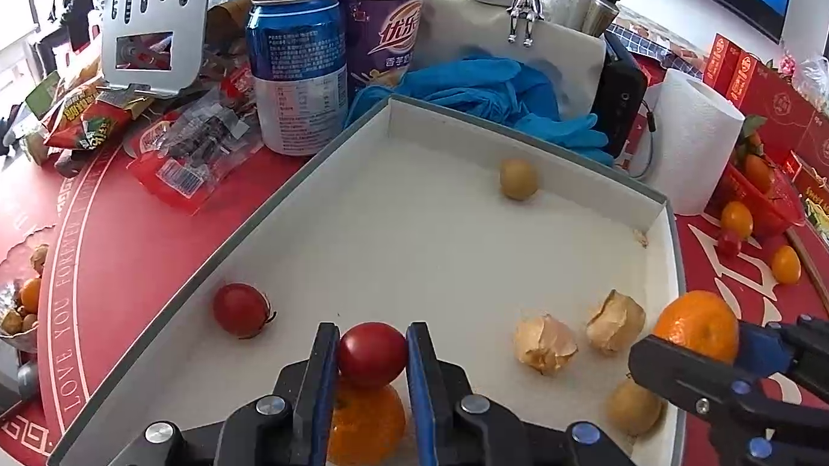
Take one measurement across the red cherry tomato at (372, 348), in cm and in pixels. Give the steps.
Actual size ≈ 2.1 cm
Endpoints: (372, 321), (372, 389)
Apparent size = 389 − 321 = 68 px
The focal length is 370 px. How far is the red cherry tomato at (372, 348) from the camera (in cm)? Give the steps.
Distance from the camera = focal length × actual size / apparent size = 370 × 2.1 / 68 = 11.4 cm
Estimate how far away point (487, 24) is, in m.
0.234
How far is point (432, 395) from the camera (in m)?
0.082
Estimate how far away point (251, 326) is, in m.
0.150
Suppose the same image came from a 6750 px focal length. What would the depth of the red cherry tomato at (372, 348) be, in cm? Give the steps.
Distance from the camera = focal length × actual size / apparent size = 6750 × 2.1 / 68 = 208.5 cm
